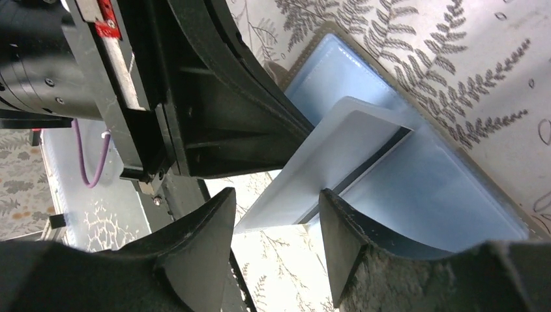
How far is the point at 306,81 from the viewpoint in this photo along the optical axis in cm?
18.2

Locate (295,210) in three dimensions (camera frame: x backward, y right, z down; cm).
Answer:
(-15.6, 1.1, 3.0)

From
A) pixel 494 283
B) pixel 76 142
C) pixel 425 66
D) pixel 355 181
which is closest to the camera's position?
pixel 494 283

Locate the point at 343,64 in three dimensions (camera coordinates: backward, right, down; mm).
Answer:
(-164, 40, -53)

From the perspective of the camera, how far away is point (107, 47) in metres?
0.097

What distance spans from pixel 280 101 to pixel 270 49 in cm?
7.6

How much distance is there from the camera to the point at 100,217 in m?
0.459

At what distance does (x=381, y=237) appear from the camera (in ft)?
0.266

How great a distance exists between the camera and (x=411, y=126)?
0.464ft

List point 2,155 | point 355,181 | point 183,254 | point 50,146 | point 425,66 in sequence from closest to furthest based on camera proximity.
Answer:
1. point 183,254
2. point 425,66
3. point 355,181
4. point 50,146
5. point 2,155

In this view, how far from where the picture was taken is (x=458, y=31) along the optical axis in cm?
12.7

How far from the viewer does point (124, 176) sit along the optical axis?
0.132m

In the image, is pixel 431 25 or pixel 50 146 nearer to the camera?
pixel 431 25

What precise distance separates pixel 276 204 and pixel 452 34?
4.51 inches

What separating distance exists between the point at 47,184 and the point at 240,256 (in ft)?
6.961

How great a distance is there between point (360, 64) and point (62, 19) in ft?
0.441

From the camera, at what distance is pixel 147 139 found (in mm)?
131

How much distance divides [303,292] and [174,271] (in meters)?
0.159

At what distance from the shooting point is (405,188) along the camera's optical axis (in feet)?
0.486

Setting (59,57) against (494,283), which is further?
(59,57)

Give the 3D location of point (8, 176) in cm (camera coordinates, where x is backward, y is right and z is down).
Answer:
(-171.0, -161.9, 12.5)

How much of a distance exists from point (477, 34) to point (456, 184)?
0.068 m
